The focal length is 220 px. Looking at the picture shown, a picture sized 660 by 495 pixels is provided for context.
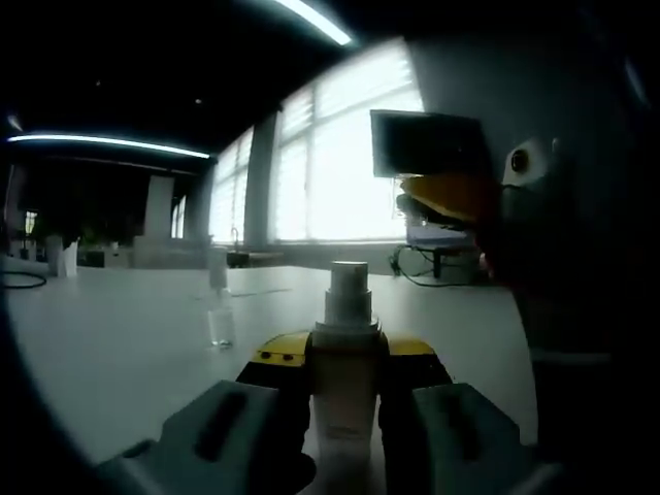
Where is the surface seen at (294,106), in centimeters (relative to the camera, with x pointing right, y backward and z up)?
(-50.0, -224.4, 155.4)

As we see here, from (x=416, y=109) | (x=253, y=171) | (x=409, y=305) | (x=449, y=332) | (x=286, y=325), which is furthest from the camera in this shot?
(x=253, y=171)

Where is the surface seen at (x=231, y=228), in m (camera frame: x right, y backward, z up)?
(-1.597, -3.069, 0.138)

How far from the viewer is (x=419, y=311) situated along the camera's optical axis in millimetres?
381

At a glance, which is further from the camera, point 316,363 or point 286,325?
point 286,325

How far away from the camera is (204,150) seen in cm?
337.3

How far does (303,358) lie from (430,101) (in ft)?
5.33

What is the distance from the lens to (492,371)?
0.457 ft

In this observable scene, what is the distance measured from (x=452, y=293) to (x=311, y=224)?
5.081ft

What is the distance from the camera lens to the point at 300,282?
79.9cm

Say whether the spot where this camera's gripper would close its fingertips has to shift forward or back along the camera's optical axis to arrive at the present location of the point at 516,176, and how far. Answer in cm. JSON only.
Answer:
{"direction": "forward", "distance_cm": 2.6}

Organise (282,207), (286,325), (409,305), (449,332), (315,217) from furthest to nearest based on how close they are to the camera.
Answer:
(282,207) → (315,217) → (409,305) → (286,325) → (449,332)

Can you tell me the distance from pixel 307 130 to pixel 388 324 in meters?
2.15

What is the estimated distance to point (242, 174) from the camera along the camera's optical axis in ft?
9.70

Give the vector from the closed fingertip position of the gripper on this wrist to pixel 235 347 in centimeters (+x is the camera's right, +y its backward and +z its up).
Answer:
(-12.2, -10.1, -8.5)

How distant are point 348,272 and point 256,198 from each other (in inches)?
108.90

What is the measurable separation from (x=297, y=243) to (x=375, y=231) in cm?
83.9

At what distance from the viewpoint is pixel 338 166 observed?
1.76 m

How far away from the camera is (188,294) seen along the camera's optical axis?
0.47 metres

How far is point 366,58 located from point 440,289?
7.041 feet

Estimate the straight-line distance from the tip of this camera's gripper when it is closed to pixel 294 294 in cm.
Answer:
46.9

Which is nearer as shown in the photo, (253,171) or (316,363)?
(316,363)

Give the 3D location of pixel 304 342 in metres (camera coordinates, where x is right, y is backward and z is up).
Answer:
(-0.015, -0.094, -0.050)

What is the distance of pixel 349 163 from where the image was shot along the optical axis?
1.68m

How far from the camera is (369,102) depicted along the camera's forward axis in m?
1.57

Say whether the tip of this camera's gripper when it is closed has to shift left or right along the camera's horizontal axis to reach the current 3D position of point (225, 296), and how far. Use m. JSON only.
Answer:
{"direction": "left", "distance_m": 0.132}

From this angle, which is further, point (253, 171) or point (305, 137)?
point (253, 171)
